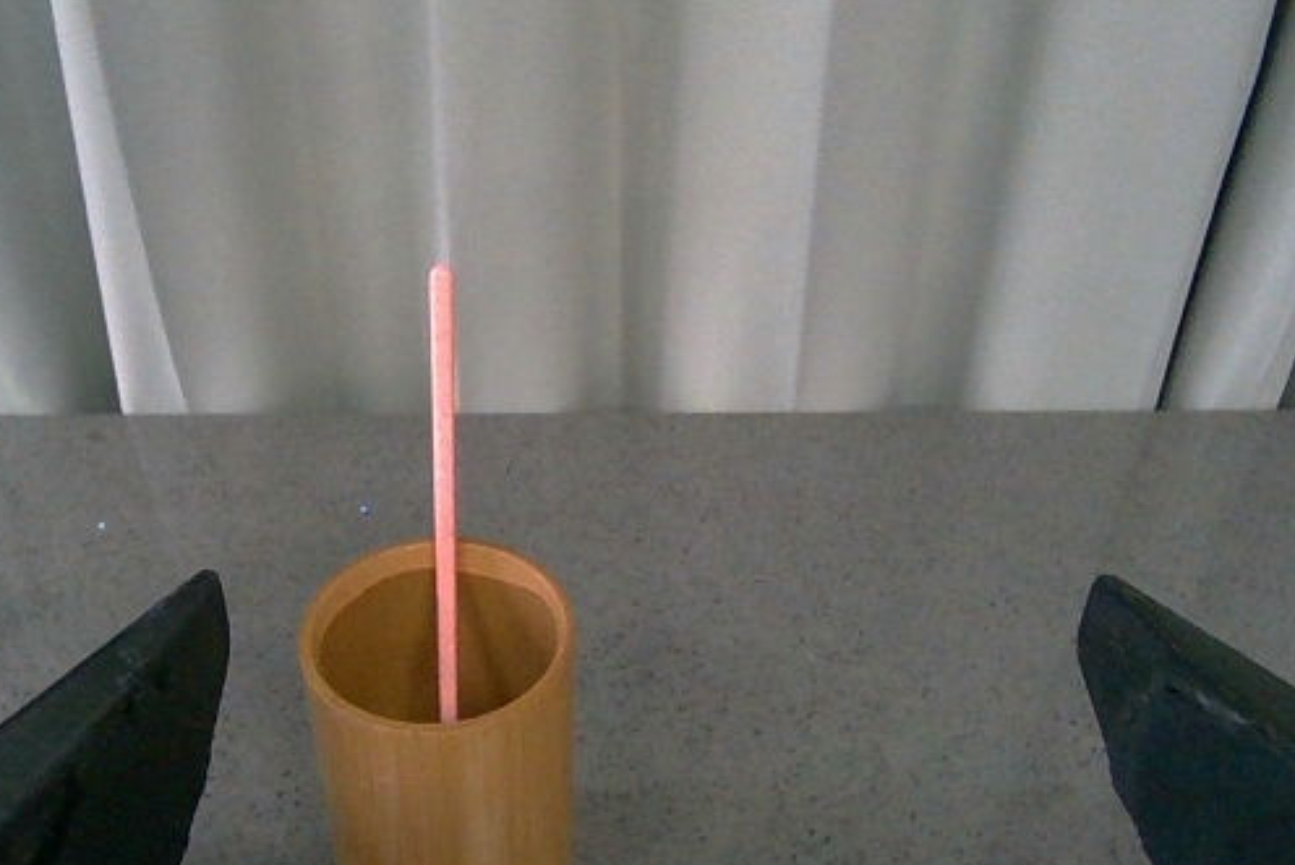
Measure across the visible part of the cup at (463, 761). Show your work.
Actual size ≈ 7.4 cm
Edges: (319, 761), (570, 761)
Size in the image = 570 - 319 = 251 px
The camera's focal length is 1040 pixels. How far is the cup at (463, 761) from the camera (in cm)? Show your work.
Distance from the camera = focal length · actual size / size in the image = 1040 · 7.4 / 251 = 30.7 cm
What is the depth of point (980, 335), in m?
0.65
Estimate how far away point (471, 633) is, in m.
0.35
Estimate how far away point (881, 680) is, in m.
0.46
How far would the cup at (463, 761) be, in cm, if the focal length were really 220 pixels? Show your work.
Distance from the camera = focal length · actual size / size in the image = 220 · 7.4 / 251 = 6.5 cm
